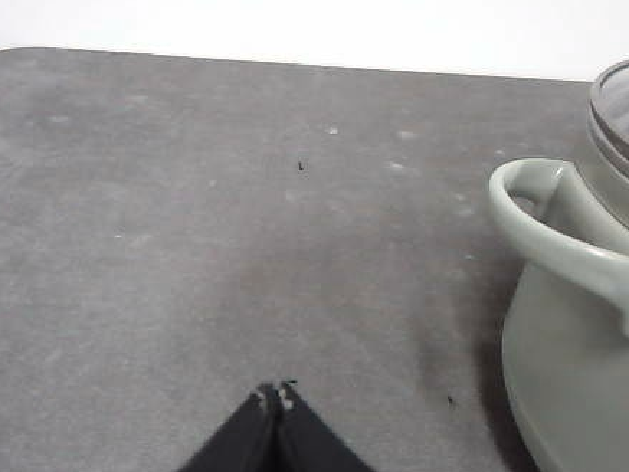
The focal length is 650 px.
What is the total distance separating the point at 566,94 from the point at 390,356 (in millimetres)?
502

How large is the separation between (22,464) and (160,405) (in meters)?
0.060

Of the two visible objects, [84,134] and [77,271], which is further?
[84,134]

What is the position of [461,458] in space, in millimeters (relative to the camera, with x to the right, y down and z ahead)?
(61, 93, 274)

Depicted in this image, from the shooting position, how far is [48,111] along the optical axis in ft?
1.877

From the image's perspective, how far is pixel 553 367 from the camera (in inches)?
9.28

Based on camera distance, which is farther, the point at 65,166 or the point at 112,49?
the point at 112,49

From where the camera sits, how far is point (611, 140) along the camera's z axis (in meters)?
0.219

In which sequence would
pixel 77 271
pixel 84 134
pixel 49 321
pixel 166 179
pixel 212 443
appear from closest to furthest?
pixel 212 443 < pixel 49 321 < pixel 77 271 < pixel 166 179 < pixel 84 134

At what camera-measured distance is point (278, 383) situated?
30.2cm

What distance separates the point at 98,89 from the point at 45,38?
160mm

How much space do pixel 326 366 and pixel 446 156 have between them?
0.943ft

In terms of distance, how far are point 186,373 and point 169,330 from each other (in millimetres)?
34

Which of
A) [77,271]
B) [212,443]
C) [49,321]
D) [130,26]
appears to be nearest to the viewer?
[212,443]

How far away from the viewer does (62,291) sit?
347 millimetres

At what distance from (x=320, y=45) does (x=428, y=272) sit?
424 millimetres

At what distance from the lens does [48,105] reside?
583 millimetres

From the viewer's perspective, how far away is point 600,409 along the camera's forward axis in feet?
0.696

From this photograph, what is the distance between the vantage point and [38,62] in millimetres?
690

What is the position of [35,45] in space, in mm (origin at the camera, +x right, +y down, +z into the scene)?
(-314, -214, 734)

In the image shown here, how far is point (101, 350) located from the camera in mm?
310

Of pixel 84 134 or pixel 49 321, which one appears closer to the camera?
pixel 49 321

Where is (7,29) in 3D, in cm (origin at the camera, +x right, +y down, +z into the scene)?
(-34.0, -22.9, 72.3)
